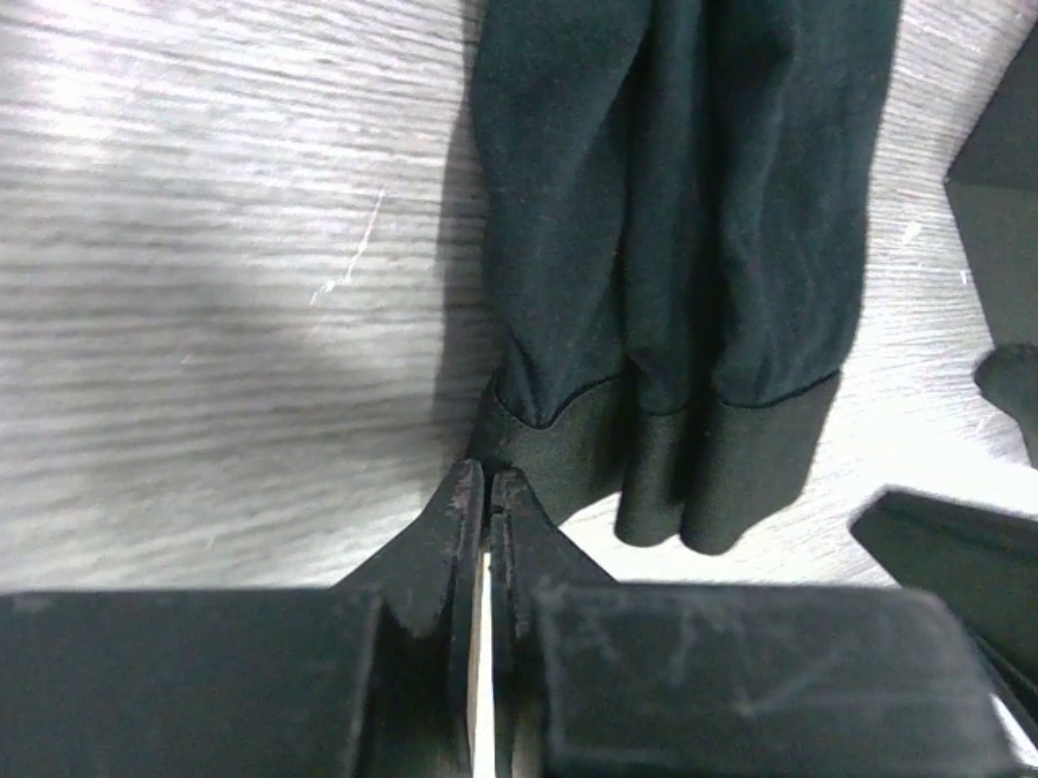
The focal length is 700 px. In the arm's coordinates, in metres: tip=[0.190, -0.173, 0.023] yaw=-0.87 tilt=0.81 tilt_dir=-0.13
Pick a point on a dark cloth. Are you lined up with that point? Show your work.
Dark cloth: pixel (678, 114)
Where the gripper would land, going straight down: (454, 459)
Offset right in the image ≈ 0.040 m
Offset up in the image ≈ 0.072 m
Image right, in the arm's axes = (cos(yaw), sin(yaw)) = (cos(-0.87), sin(-0.87)) = (0.645, -0.764)
Image up, in the arm's axes = (-sin(yaw), cos(yaw)) = (0.764, 0.645)
Move = offset right × image right + offset up × image up = 0.040 × (0.645, -0.764) + 0.072 × (0.764, 0.645) = (0.081, 0.016) m
Goal = tip + move = (0.190, -0.173) + (0.081, 0.016) = (0.271, -0.157) m
Distance to move = √(0.081² + 0.016²) = 0.083 m
Lined up (within 0.02 m)? 0.083 ≥ 0.02, so no
